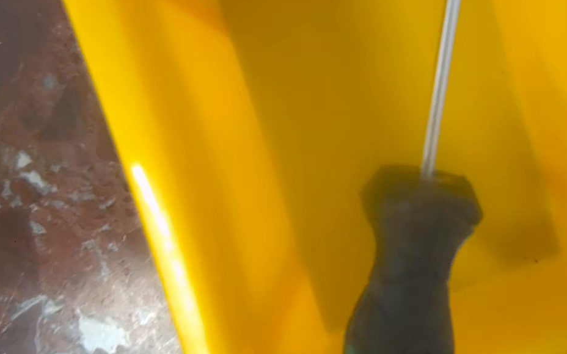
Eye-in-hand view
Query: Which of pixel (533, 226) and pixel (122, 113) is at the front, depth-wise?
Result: pixel (122, 113)
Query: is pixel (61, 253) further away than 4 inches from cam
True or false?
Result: true
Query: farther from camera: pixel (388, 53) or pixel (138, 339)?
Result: pixel (138, 339)
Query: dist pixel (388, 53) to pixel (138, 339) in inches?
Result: 5.8 inches
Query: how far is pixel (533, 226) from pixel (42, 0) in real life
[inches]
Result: 8.1 inches
